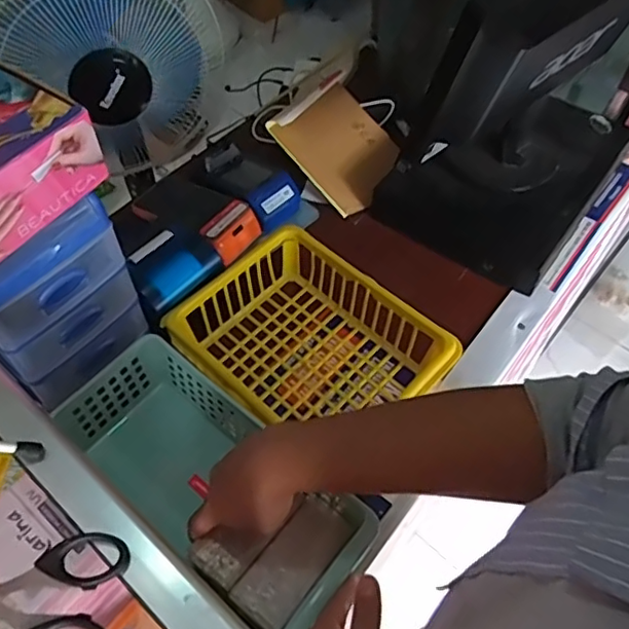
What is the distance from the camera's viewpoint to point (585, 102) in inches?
61.42

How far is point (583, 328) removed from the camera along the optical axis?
1600mm

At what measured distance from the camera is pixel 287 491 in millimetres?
442

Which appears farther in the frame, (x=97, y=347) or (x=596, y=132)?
(x=596, y=132)

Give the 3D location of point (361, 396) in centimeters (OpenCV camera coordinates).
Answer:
(5.1, 8.9, 66.5)

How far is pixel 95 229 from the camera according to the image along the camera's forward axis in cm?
49.1

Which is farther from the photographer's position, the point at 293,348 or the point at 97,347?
the point at 293,348

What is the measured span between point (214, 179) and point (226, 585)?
49.6cm

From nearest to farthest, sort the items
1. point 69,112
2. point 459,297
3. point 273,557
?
point 69,112
point 273,557
point 459,297

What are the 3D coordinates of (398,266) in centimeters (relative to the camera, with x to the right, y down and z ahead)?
(11.4, -6.6, 81.3)

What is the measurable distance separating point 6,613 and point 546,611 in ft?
0.880

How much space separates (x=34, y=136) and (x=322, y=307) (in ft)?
1.338

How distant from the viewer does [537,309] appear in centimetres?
73.0

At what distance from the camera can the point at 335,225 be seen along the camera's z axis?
813 mm

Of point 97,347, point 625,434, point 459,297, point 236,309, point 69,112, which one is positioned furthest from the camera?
point 459,297

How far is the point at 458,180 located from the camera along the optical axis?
77.1 centimetres

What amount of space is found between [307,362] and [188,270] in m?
0.172

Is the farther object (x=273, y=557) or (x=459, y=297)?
(x=459, y=297)

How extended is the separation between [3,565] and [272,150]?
0.655 meters

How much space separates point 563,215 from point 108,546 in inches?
26.42

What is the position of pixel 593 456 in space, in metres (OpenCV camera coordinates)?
(0.172, 0.087, 0.380)

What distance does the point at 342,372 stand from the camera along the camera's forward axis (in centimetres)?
68.2

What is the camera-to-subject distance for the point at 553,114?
0.804 metres
